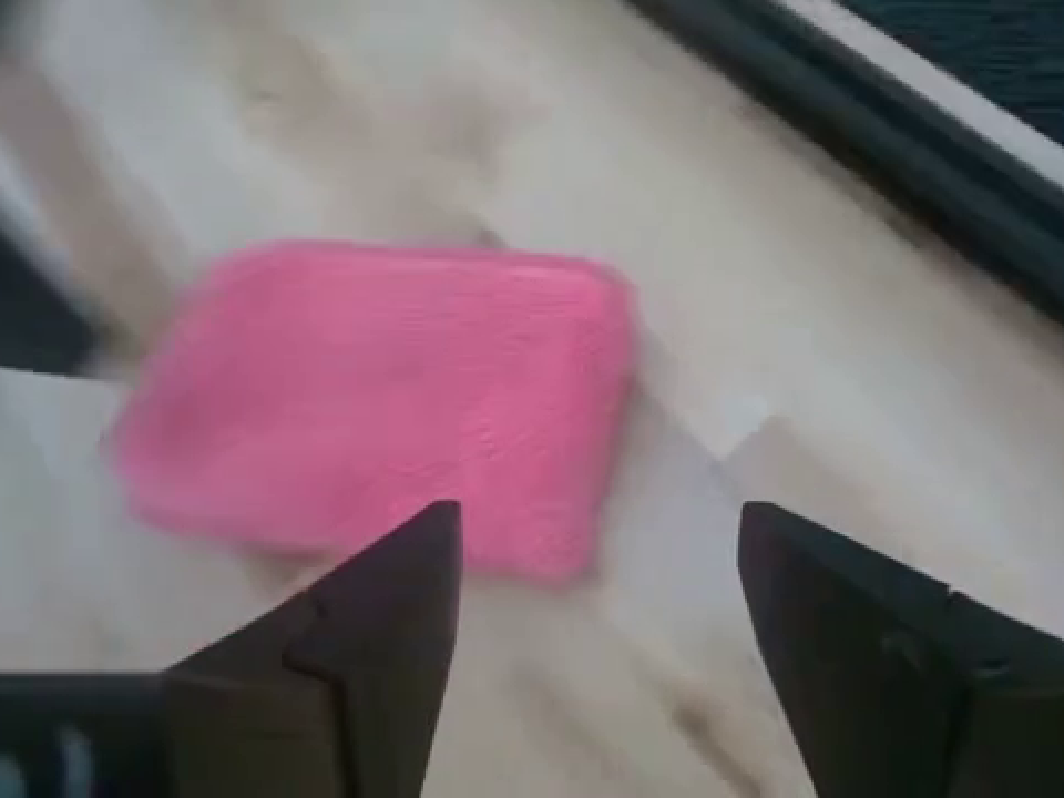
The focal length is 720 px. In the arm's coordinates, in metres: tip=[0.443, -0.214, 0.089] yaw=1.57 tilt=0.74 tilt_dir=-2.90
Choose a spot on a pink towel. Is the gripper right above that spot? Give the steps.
Pink towel: at (375, 380)
Spot straight below the gripper: (643, 590)
Error right in the picture ≈ -0.072 m
Error up in the picture ≈ 0.057 m
Picture right, in the arm's axes = (cos(yaw), sin(yaw)) = (cos(1.57), sin(1.57)) = (0.001, 1.000)
Picture up, in the arm's axes = (-sin(yaw), cos(yaw)) = (-1.000, 0.001)
Move = error right * picture right + error up * picture up = -0.072 * (0.001, 1.000) + 0.057 * (-1.000, 0.001) = (-0.057, -0.072) m
Goal = tip + move = (0.443, -0.214) + (-0.057, -0.072) = (0.386, -0.286) m
Length of the move = sqrt((-0.057)^2 + (-0.072)^2) = 0.092 m
Lined up (within 0.02 m)? 0.092 >= 0.02, so no
